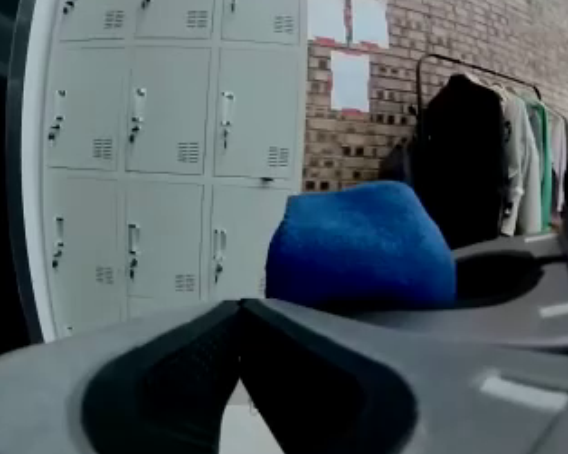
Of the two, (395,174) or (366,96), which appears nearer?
(395,174)

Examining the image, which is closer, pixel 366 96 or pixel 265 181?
pixel 265 181

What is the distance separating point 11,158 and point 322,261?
973mm

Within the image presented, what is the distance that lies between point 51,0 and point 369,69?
142.0 centimetres

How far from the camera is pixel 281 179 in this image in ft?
2.85

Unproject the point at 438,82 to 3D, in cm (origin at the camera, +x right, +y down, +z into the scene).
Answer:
(87.8, -75.1, 129.2)

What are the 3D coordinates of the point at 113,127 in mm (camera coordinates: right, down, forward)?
(-544, -306, 724)

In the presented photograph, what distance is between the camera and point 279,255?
0.12 metres

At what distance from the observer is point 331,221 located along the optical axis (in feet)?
0.39

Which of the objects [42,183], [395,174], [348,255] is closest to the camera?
[348,255]

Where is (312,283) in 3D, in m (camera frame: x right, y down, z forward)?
(0.012, 0.023, 0.115)

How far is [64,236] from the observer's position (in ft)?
2.57

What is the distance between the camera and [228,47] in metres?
0.72

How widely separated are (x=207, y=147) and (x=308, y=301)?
776 millimetres

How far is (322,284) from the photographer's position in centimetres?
11.4

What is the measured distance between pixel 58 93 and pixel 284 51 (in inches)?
30.97

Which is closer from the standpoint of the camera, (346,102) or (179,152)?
(179,152)

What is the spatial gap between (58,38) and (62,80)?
0.16m

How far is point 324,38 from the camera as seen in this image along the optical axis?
1126 mm

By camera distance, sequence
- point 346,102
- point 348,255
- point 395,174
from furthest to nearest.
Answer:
point 346,102 → point 395,174 → point 348,255

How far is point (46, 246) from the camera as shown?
0.78 meters

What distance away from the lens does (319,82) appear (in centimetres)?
117.9

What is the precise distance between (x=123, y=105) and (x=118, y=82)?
0.08 m
